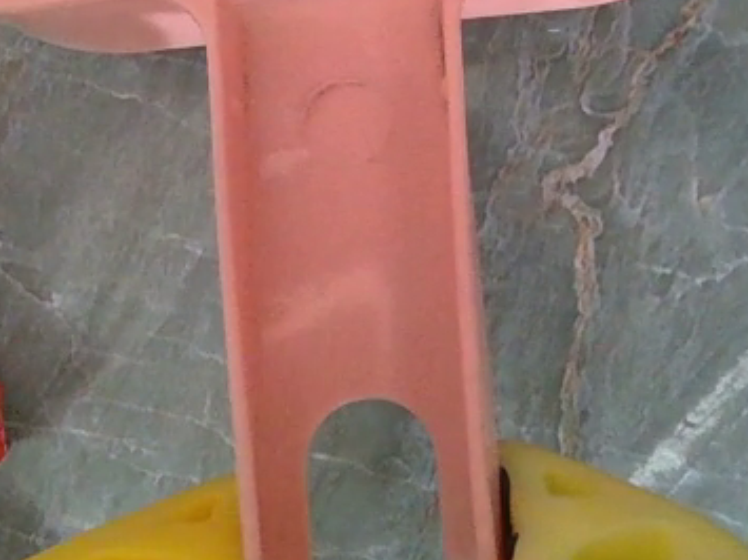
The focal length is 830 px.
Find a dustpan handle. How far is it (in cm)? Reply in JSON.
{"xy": [344, 211], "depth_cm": 8.9}
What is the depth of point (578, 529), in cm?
7.2
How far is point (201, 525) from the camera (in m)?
0.076
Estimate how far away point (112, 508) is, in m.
0.130
